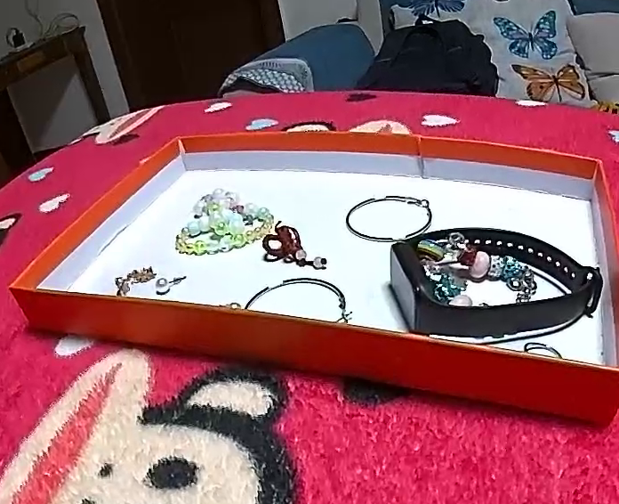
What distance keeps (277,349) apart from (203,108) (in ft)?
1.372

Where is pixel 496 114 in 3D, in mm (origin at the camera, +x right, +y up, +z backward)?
(146, 117, -415)

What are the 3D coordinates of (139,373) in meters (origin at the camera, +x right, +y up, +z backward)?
(-0.070, -0.047, -0.212)

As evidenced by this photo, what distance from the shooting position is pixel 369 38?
1678 millimetres

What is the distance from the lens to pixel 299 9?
206.0cm

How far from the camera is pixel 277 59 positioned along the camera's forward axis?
1288 millimetres

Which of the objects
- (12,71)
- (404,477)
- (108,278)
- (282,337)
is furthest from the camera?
(12,71)

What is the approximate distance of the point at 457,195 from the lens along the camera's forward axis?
0.295 metres

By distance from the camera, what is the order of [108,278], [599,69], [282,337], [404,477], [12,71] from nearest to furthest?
[404,477] → [282,337] → [108,278] → [599,69] → [12,71]

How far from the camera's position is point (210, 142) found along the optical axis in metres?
0.359

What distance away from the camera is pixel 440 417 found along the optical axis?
173mm

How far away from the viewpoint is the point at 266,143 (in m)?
0.346

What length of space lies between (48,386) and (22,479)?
0.169ft

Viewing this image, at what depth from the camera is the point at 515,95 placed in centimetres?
134.8

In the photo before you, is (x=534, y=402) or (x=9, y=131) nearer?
(x=534, y=402)

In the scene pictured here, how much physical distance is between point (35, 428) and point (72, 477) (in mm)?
38

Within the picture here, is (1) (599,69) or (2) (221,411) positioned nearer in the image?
(2) (221,411)

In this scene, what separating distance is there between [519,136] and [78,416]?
33.2cm

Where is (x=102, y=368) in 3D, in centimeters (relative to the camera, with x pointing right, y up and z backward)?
(-8.8, -4.6, -21.9)

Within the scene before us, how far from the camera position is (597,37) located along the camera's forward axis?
130.7 cm

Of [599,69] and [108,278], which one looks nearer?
[108,278]

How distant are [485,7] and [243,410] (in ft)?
5.062

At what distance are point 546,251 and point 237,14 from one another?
218.4 cm
